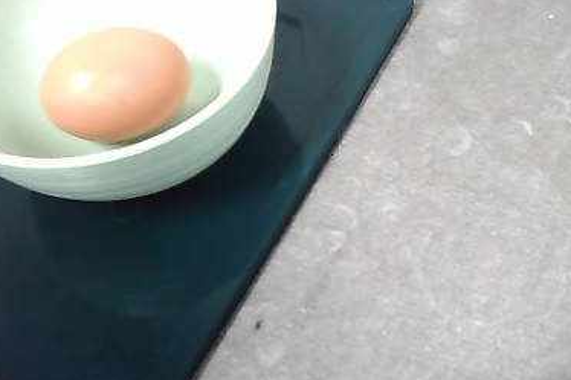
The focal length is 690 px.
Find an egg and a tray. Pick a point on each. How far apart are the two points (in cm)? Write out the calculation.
Egg: pixel (116, 81), depth: about 26.3 cm
Tray: pixel (58, 318), depth: about 25.8 cm
Offset in the image plane: about 9.2 cm
Depth offset = 26.3 - 25.8 = 0.5 cm
Straight-line distance = sqrt(offset in the image plane^2 + depth offset^2) = sqrt(9.2^2 + 0.5^2) = 9.2 cm
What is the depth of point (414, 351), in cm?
25.4
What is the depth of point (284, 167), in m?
0.290
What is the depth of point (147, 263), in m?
0.269
